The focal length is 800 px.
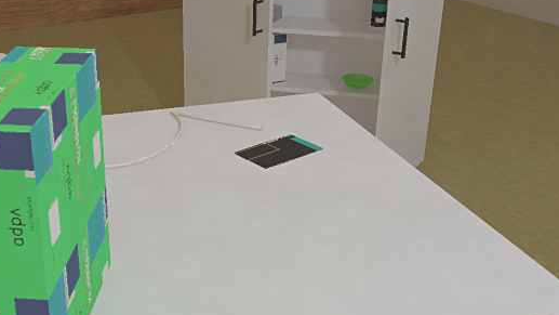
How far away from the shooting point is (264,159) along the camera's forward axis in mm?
861

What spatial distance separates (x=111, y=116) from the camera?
0.966 m

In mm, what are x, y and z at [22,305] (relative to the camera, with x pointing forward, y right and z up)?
(480, -158, -91)

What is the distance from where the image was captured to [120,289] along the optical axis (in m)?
0.622

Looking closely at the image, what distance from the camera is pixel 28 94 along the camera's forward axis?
486 mm

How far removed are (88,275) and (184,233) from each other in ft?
0.474

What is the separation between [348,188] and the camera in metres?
0.805

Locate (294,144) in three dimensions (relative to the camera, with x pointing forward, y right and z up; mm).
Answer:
(902, 17, 14)

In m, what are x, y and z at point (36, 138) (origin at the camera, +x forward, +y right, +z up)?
(0.444, -0.137, 0.011)

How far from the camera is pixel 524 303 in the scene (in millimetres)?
631

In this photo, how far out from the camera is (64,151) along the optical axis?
50.3cm

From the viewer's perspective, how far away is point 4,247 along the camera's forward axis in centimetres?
46.4

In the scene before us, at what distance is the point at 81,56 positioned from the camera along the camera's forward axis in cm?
56.1
